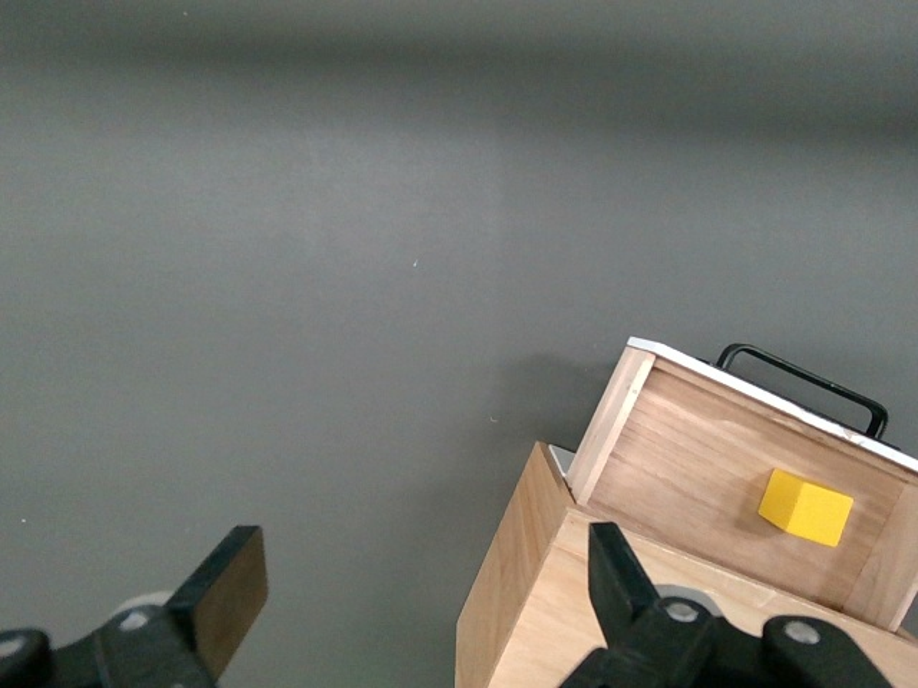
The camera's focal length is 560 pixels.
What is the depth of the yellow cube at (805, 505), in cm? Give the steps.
Real span: about 4.9 cm
Edge pixels: (795, 535), (814, 484)
Span in the image = sqrt((814 - 795)^2 + (535 - 484)^2) = 54 px
Distance from the camera = focal length * real span / span in the image = 560 * 4.9 / 54 = 50.8 cm
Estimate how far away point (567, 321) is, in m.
0.649
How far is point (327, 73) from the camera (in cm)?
61.6
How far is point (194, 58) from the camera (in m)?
0.615
